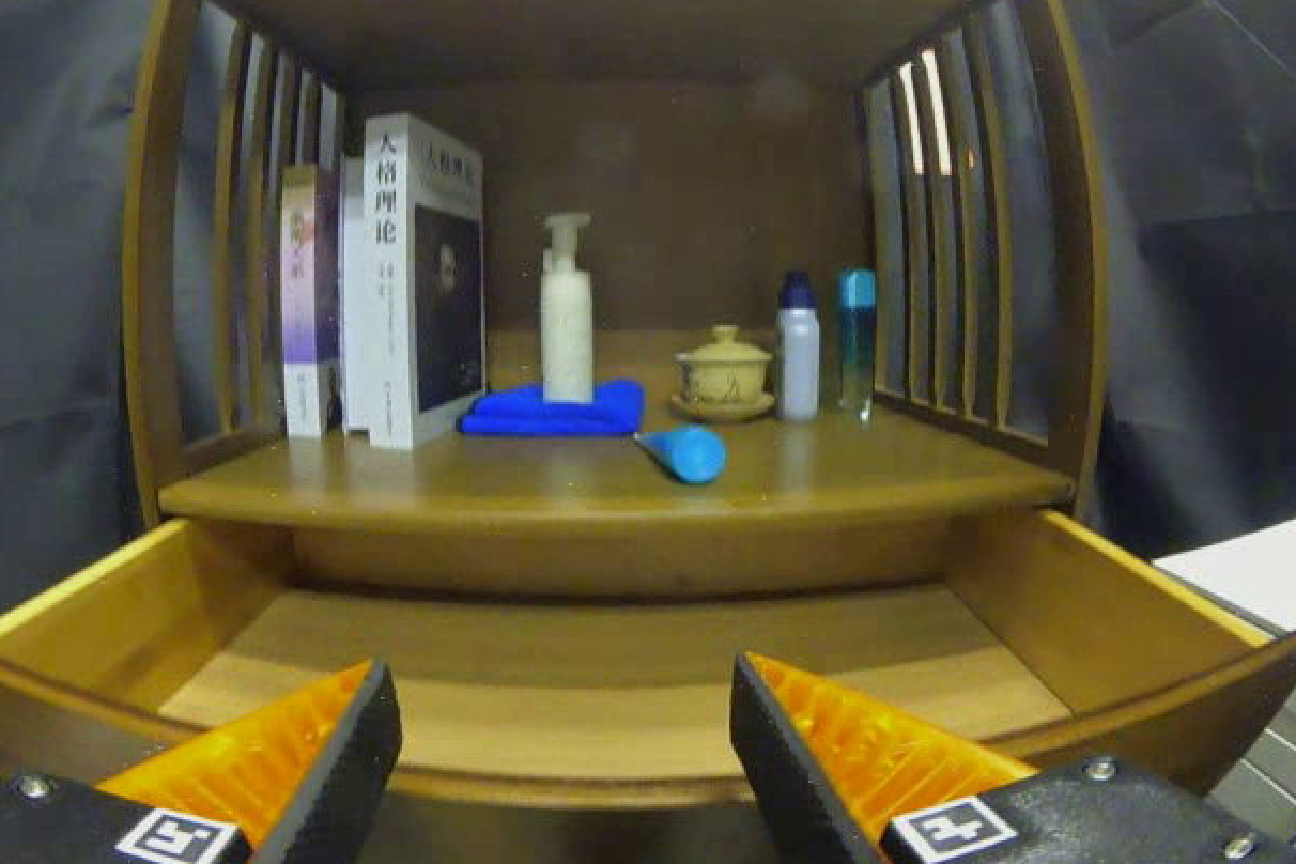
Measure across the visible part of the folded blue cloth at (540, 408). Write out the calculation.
Real size ≈ 13.1 cm
Opposite edges: (473, 408), (642, 408)
Apparent size = 642 - 473 = 169 px
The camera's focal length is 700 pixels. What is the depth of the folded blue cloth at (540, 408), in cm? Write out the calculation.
Depth = focal length × real size / apparent size = 700 × 13.1 / 169 = 54.3 cm
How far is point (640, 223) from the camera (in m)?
0.666
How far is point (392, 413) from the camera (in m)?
0.483
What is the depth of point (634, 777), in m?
0.266
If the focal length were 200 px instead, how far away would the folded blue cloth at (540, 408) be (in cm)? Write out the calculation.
Depth = focal length × real size / apparent size = 200 × 13.1 / 169 = 15.5 cm
